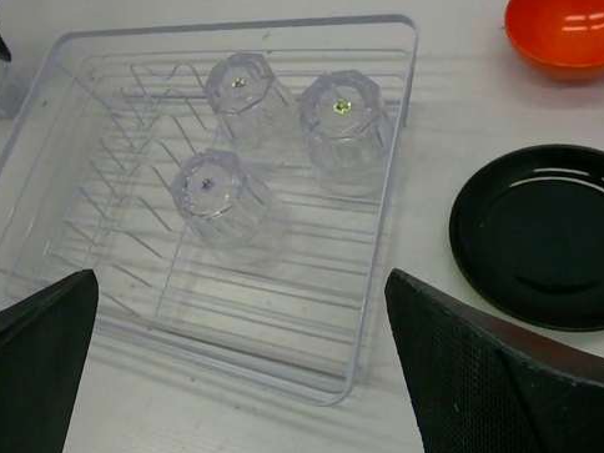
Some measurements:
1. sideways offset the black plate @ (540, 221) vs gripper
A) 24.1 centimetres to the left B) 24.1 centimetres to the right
B
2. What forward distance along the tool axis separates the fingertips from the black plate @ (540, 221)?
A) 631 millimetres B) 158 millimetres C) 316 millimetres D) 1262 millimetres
B
